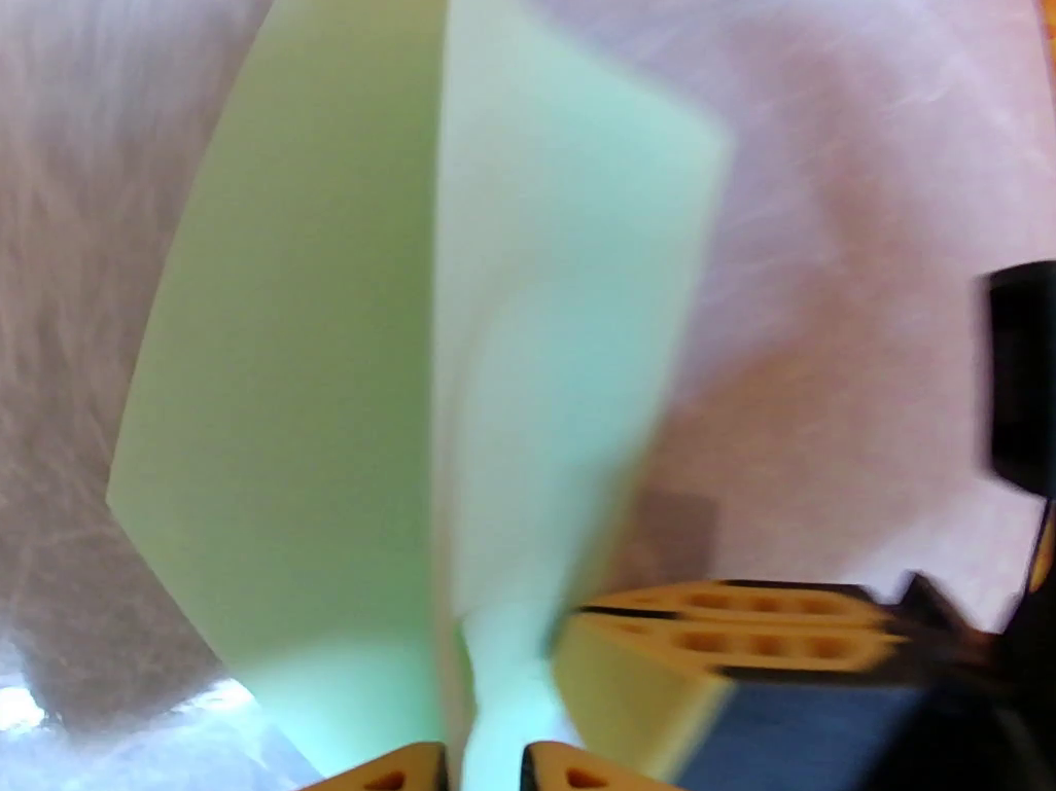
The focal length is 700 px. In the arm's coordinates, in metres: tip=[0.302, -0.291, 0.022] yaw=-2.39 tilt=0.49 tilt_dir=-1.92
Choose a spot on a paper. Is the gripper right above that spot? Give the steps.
Paper: pixel (270, 486)
Where the gripper would land: (361, 641)
Offset right in the image ≈ -0.013 m
Offset up in the image ≈ 0.031 m
Image right, in the arm's axes = (cos(yaw), sin(yaw)) = (cos(-2.39), sin(-2.39)) = (-0.731, -0.683)
Image up, in the arm's axes = (-sin(yaw), cos(yaw)) = (0.683, -0.731)
Move = offset right × image right + offset up × image up = -0.013 × (-0.731, -0.683) + 0.031 × (0.683, -0.731) = (0.031, -0.014) m
Target = tip + move = (0.302, -0.291) + (0.031, -0.014) = (0.333, -0.305) m
Distance to move = √(0.031² + (-0.014)²) = 0.034 m
Lined up (within 0.02 m)? 0.034 ≥ 0.02, so no
